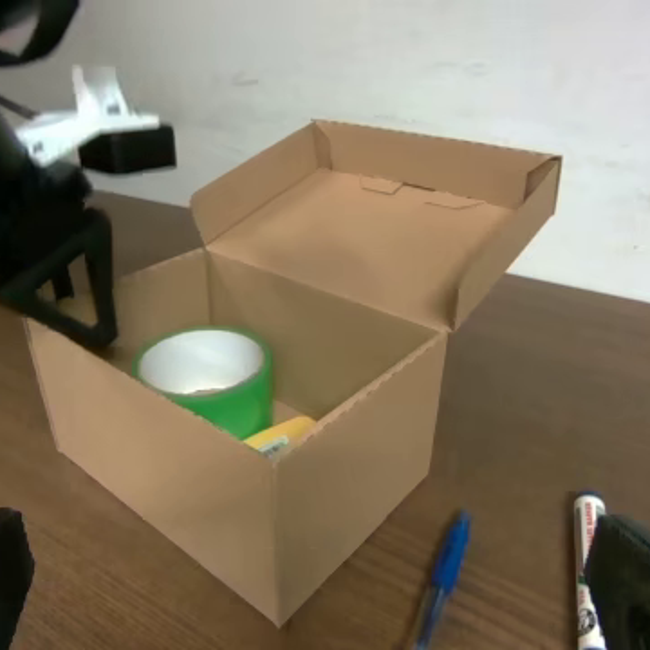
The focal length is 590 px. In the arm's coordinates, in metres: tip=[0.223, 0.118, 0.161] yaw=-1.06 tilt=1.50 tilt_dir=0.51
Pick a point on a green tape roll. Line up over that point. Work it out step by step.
Green tape roll: pixel (204, 363)
Going straight down, the gripper lands: below the picture
Offset right in the picture: about -0.070 m
Offset up in the picture: about 0.251 m
Picture right, in the arm's axes = (cos(yaw), sin(yaw)) = (cos(-1.06), sin(-1.06)) = (0.489, -0.872)
Picture up, in the arm's axes = (-sin(yaw), cos(yaw)) = (0.872, 0.489)
Move = offset right * picture right + offset up * picture up = -0.070 * (0.489, -0.872) + 0.251 * (0.872, 0.489) = (0.185, 0.184) m
Target = tip + move = (0.223, 0.118) + (0.185, 0.184) = (0.408, 0.302) m
Distance to move = sqrt(0.185^2 + 0.184^2) = 0.261 m
Lined up before moving (within 0.02 m)? 0.261 >= 0.02, so no
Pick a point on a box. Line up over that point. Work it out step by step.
Box: pixel (371, 224)
Going straight down, the gripper lands: below the picture
Offset right in the picture: about 0.038 m
Offset up in the picture: about 0.313 m
Picture right, in the arm's axes = (cos(yaw), sin(yaw)) = (cos(-1.06), sin(-1.06)) = (0.489, -0.872)
Picture up, in the arm's axes = (-sin(yaw), cos(yaw)) = (0.872, 0.489)
Move = offset right * picture right + offset up * picture up = 0.038 * (0.489, -0.872) + 0.313 * (0.872, 0.489) = (0.292, 0.120) m
Target = tip + move = (0.223, 0.118) + (0.292, 0.120) = (0.515, 0.238) m
Distance to move = sqrt(0.292^2 + 0.120^2) = 0.316 m
Lined up before moving (within 0.02 m)? 0.316 >= 0.02, so no
